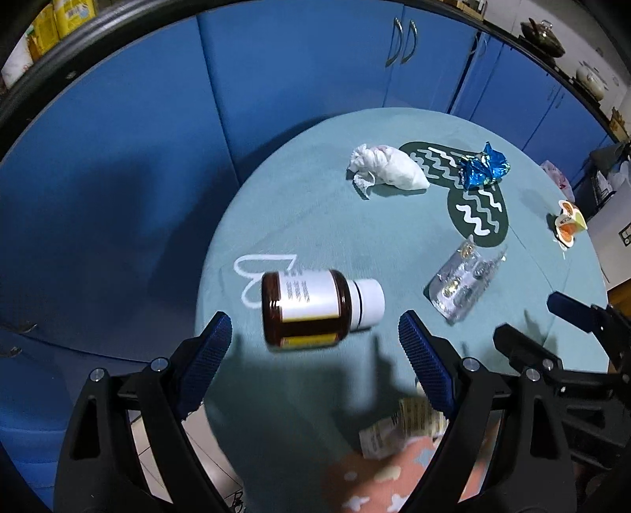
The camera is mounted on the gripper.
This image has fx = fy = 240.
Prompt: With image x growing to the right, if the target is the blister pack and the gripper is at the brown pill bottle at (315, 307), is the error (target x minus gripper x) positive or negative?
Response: positive

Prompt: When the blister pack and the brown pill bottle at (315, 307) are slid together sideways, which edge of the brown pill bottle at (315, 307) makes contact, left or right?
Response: right

